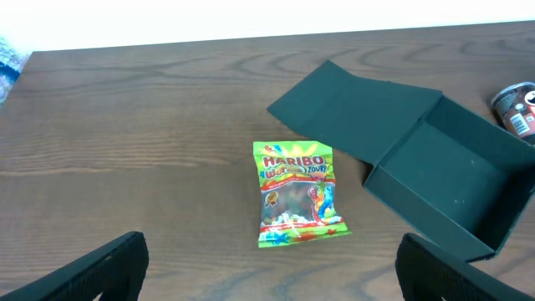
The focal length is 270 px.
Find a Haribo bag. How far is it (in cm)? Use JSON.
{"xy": [299, 218], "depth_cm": 41.4}
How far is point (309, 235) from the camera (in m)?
0.410
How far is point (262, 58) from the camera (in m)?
0.629
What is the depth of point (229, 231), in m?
0.439
